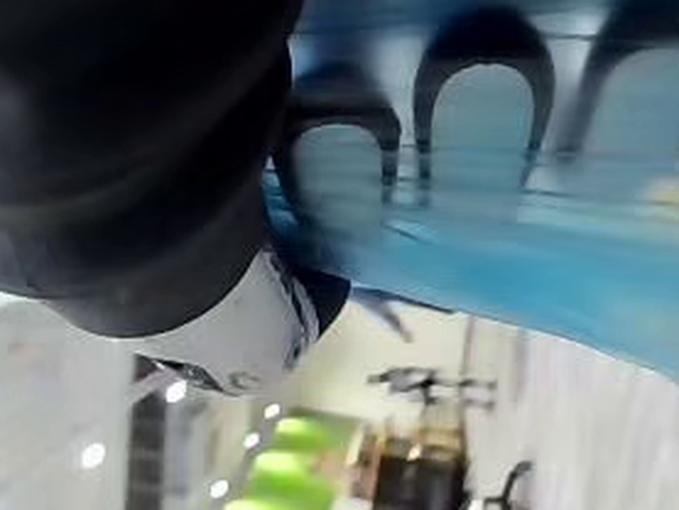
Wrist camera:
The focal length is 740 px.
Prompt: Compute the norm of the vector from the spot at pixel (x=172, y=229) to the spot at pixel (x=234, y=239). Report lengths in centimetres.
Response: 1.1 centimetres

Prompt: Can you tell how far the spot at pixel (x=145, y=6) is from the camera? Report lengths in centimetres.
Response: 5.2 centimetres

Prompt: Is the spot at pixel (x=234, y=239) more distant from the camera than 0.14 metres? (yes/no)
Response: no

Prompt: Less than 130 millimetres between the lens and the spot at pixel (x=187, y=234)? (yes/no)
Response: yes

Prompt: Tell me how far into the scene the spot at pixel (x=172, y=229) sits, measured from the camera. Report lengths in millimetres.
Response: 67 millimetres

